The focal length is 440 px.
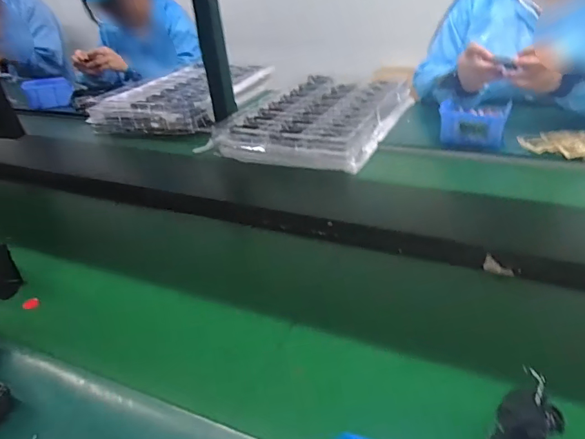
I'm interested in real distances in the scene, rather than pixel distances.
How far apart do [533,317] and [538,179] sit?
1.030 feet

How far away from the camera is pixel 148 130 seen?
107.5cm

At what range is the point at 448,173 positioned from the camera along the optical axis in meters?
0.79

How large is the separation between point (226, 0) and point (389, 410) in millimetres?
2238

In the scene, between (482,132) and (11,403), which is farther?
(482,132)

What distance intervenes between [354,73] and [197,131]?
1.64m

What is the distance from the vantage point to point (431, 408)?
37.2cm

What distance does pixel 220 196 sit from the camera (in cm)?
101.1

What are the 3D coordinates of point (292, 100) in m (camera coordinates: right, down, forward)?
(0.001, -0.283, 1.043)

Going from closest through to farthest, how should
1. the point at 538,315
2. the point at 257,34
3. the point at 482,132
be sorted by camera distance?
the point at 538,315, the point at 482,132, the point at 257,34

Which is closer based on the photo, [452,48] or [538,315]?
[538,315]

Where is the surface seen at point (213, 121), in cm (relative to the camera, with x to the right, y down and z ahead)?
(-18.7, -23.2, 104.8)

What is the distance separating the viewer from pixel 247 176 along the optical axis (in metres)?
1.03

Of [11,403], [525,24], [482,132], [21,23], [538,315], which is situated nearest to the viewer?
[11,403]

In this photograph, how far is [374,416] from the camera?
1.244 ft

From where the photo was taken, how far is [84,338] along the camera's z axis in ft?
1.65

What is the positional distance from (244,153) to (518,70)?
0.54m

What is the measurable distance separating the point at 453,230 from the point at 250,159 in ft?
1.33

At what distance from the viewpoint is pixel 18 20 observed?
1.95m

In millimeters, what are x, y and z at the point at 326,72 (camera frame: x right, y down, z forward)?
(187, -812, 2415)

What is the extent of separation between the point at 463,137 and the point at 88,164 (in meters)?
1.13

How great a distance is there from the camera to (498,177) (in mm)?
755

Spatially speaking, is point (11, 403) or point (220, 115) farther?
point (220, 115)
